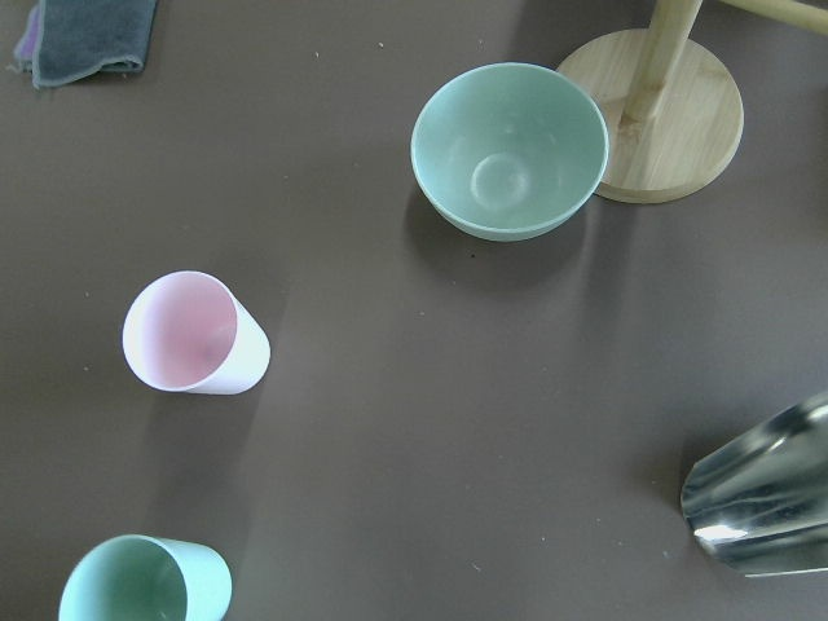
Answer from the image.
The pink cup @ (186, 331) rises 8 centimetres from the tabletop.
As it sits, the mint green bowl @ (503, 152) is 6 centimetres tall.
